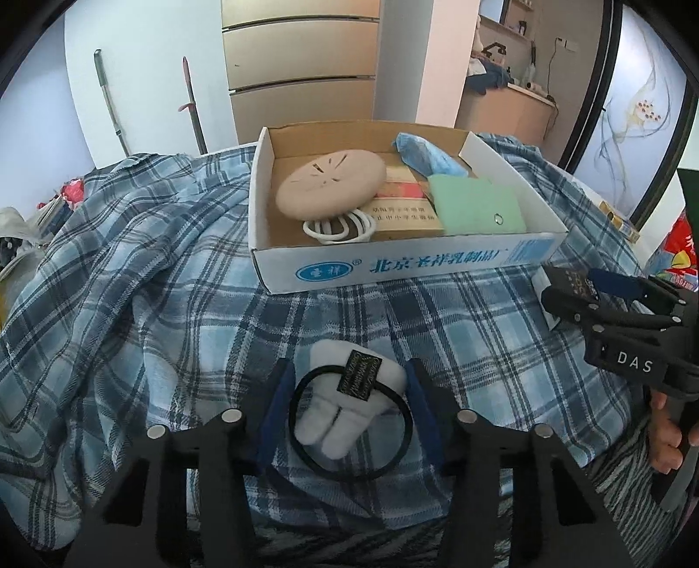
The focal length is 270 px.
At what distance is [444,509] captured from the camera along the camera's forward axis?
0.08 m

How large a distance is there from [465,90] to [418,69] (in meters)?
0.30

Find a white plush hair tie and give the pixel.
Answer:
(340, 414)

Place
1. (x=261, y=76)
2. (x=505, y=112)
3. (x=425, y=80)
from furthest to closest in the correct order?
(x=505, y=112) > (x=425, y=80) > (x=261, y=76)

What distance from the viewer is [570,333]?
0.15 metres

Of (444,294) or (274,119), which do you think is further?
(274,119)

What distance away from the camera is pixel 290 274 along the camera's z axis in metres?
0.14

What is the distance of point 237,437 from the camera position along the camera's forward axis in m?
0.07

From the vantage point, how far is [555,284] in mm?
152

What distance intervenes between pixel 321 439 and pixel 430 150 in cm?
24.4

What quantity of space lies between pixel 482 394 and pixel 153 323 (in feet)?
0.64

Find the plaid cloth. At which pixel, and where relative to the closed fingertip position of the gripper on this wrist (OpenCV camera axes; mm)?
(132, 283), offset (-140, -42, 1)

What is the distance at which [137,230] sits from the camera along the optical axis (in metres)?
0.16

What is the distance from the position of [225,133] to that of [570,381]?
1595mm

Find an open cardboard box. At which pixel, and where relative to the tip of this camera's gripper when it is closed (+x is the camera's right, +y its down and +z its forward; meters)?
(392,261), offset (0.025, -0.053, 0.020)

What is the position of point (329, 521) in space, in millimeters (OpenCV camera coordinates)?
(-8, 97, 84)

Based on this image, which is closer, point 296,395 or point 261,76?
point 296,395

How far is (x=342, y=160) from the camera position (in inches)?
7.23

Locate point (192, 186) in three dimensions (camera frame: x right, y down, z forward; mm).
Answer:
(-165, -114, 231)

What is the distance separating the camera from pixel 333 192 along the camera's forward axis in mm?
159
